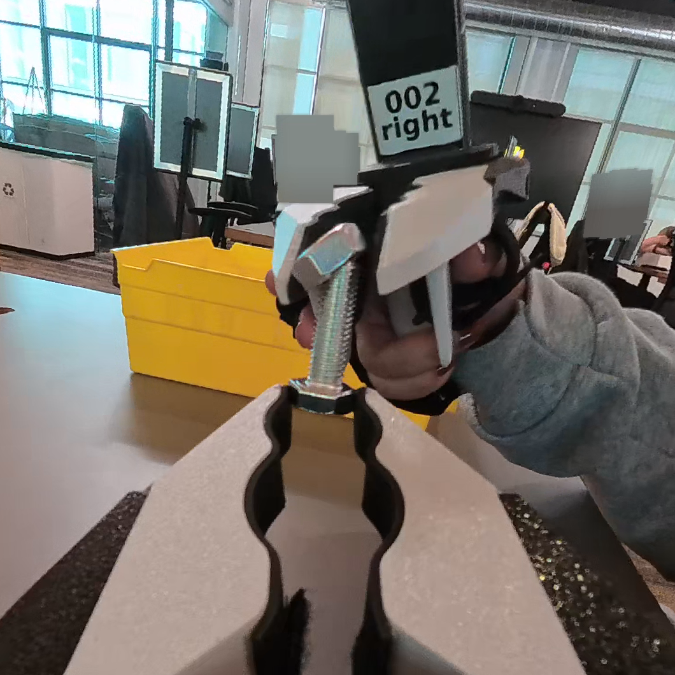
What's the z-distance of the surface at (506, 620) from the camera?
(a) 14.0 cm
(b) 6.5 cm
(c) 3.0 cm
b
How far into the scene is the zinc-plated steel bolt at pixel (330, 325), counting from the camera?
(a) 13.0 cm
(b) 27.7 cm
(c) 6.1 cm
a
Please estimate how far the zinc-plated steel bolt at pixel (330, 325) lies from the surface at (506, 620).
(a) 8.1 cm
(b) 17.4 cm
a
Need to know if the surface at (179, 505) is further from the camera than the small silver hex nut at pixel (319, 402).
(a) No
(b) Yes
a
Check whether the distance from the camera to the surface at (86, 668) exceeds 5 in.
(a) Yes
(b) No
b
